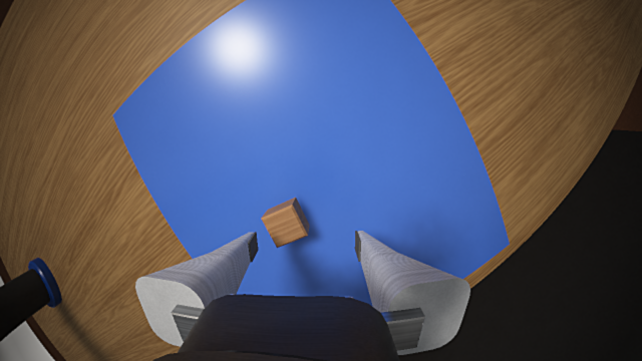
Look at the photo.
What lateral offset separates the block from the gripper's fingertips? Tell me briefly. Estimate: 1.4cm left.
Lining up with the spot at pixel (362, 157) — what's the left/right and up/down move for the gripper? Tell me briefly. Approximately 4.1cm right and 4.7cm up.
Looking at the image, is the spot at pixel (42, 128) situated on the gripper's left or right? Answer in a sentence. That's left.
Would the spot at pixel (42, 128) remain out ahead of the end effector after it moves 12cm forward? No
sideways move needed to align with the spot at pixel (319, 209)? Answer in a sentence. It's 0.9cm right.
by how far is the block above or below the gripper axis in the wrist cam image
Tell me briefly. Just 0.5cm up.
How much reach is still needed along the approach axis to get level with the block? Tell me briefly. Around 1.8cm forward.
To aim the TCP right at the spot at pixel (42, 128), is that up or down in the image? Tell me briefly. Needs to go up.
